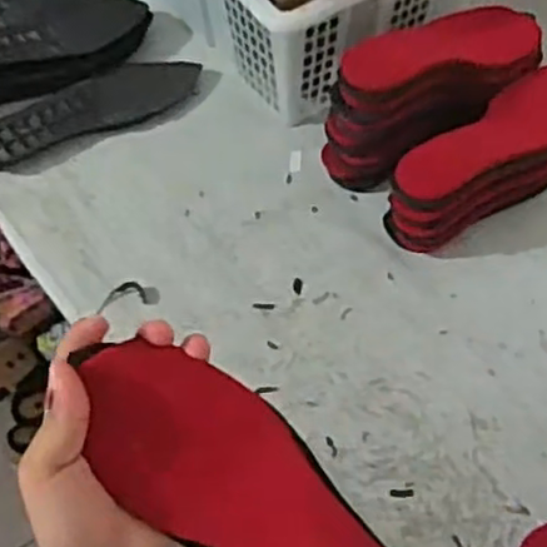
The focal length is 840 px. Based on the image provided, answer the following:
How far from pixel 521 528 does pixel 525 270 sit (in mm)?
265

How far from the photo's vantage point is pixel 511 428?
0.701 m

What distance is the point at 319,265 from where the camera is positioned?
2.641ft

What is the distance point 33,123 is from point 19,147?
0.035 meters

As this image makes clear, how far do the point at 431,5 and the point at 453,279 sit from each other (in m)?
0.304

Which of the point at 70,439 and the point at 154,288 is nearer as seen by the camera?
the point at 70,439

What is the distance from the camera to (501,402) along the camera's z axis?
2.353ft

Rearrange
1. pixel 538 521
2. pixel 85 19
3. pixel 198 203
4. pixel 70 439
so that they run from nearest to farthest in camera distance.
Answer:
pixel 70 439, pixel 538 521, pixel 198 203, pixel 85 19

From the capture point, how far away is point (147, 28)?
0.984 meters

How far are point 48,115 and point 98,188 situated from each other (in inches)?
4.14

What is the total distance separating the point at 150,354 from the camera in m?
0.399

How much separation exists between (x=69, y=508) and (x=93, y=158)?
55.9 centimetres

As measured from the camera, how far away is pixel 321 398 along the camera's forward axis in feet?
2.376

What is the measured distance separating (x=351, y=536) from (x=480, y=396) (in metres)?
0.359

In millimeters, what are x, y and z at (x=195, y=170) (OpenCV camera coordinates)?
(-79, -104, 877)

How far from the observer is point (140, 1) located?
100.5 centimetres

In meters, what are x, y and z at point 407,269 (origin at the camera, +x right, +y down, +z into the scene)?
(0.129, -0.003, 0.800)

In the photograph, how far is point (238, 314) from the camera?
766 mm

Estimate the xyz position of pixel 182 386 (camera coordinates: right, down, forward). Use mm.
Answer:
(-43, 54, 395)

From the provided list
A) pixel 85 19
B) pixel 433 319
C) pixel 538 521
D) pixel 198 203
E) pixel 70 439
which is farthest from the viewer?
pixel 85 19

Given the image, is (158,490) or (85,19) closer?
(158,490)

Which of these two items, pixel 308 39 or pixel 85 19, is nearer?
pixel 308 39

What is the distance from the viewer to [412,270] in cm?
79.9
